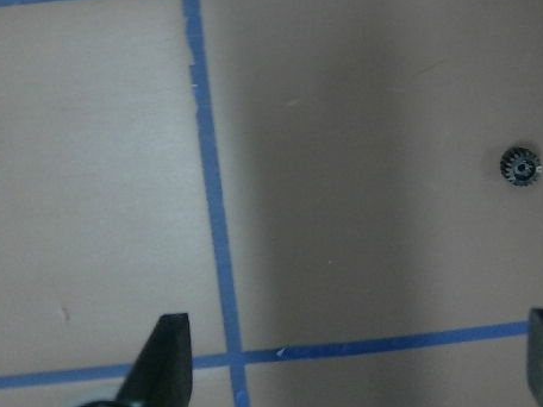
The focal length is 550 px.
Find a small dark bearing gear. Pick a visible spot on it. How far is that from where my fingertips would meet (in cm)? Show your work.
Where the fingertips would meet: at (355, 322), depth ≈ 16.0 cm
Small dark bearing gear: at (519, 163), depth ≈ 33.0 cm
Forward = object depth - fingertip depth = 33.0 - 16.0 = 17.0 cm
Right of the fingertips ≈ 11.1 cm
Down from the fingertips ≈ -3.4 cm
Distance = √(forward² + right² + down²) = √(17.0² + 11.1² + (-3.4)²) = 20.6 cm
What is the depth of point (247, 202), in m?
0.34
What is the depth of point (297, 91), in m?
0.32
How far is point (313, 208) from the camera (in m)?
0.34
